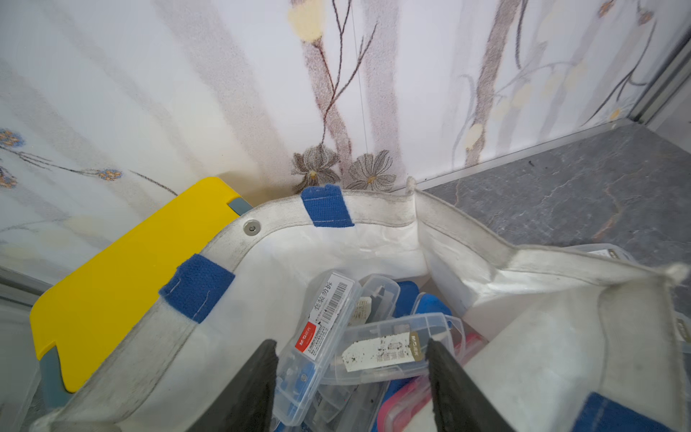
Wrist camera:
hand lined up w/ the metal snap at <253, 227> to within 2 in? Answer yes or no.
No

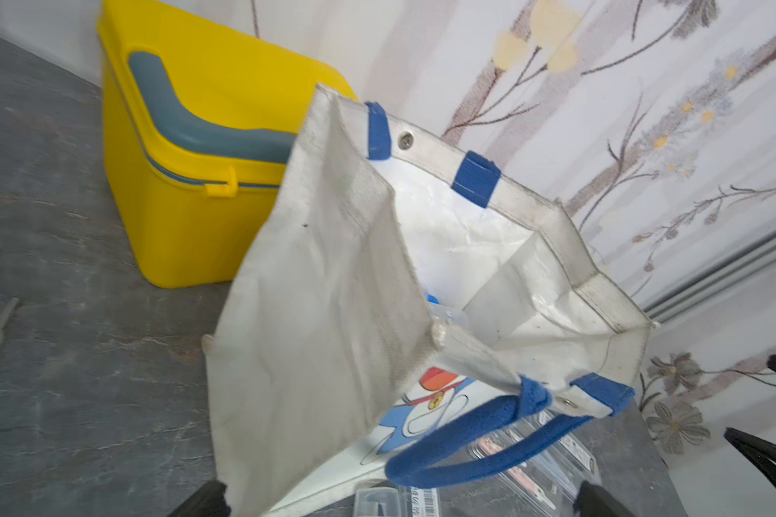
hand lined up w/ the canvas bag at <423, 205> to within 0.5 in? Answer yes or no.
No

